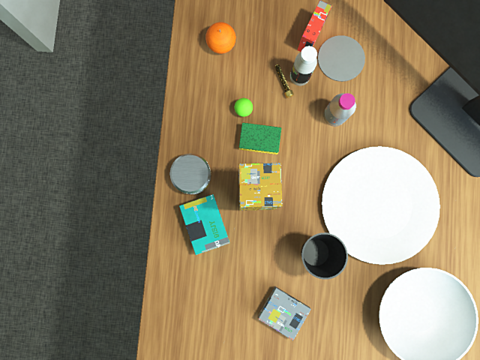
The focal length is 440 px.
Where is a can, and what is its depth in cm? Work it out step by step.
Position in the image: (190, 173)
Edges: (170, 174), (211, 174)
Size in pixels = 211 - 170 = 41 px
Physical size ≈ 8.5 cm
Depth = focal length × physical size / size in pixels = 440 × 8.5 / 41 = 91.2 cm
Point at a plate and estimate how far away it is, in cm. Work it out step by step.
Position in the image: (381, 205)
Edges: (339, 163), (422, 247)
Size in pixels = √((422 - 339)² + (247 - 163)²) = 118 px
Physical size ≈ 24.8 cm
Depth = focal length × physical size / size in pixels = 440 × 24.8 / 118 = 92.5 cm
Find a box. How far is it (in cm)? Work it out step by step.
Position in the image: (204, 224)
Edges: (196, 200), (212, 248)
Size in pixels = √((212 - 196)² + (248 - 200)²) = 51 px
Physical size ≈ 10.6 cm
Depth = focal length × physical size / size in pixels = 440 × 10.6 / 51 = 91.5 cm
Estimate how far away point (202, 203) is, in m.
0.918
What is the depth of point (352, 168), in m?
0.948
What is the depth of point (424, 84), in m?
0.979
